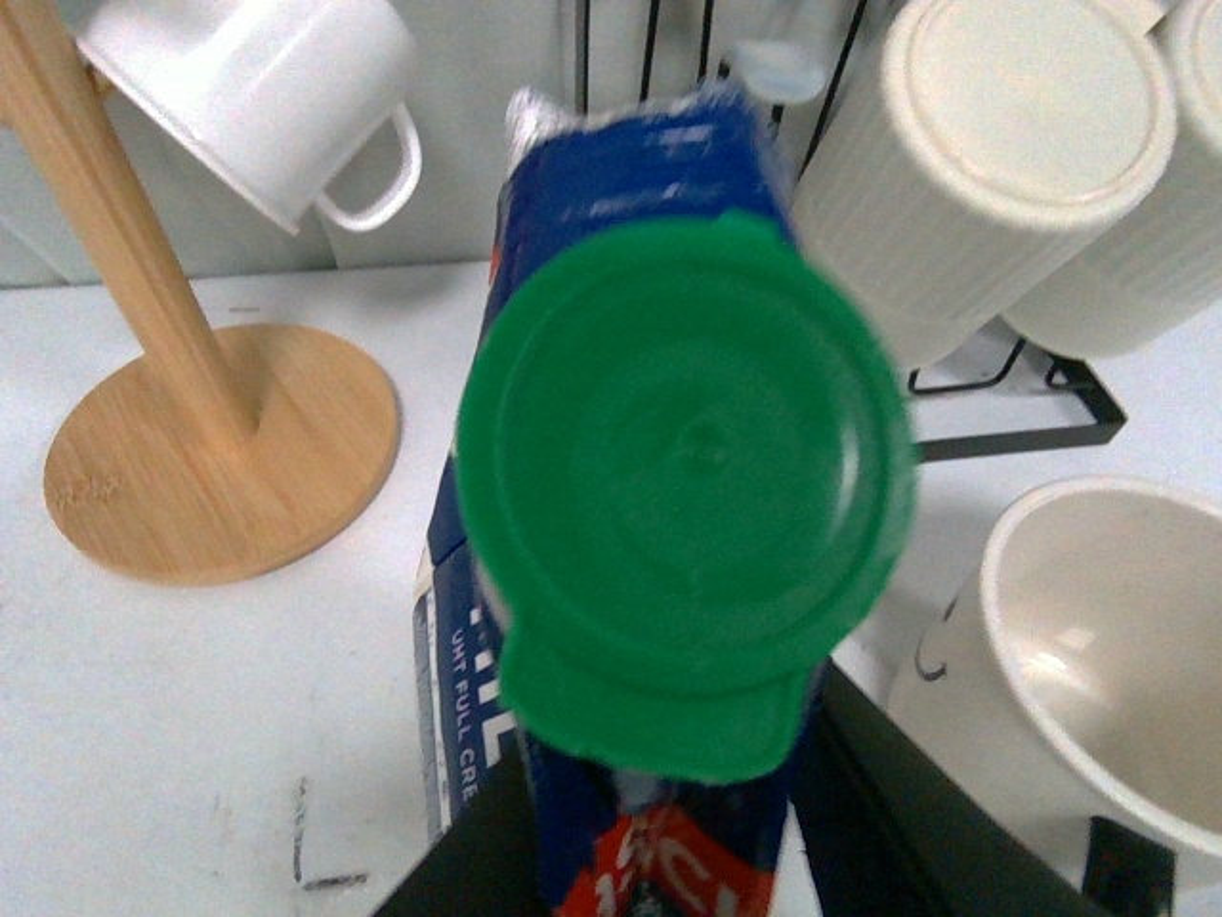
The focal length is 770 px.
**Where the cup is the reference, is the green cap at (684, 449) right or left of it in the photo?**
left

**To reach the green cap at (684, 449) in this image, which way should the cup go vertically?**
up

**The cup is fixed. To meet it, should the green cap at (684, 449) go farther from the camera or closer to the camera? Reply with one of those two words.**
farther

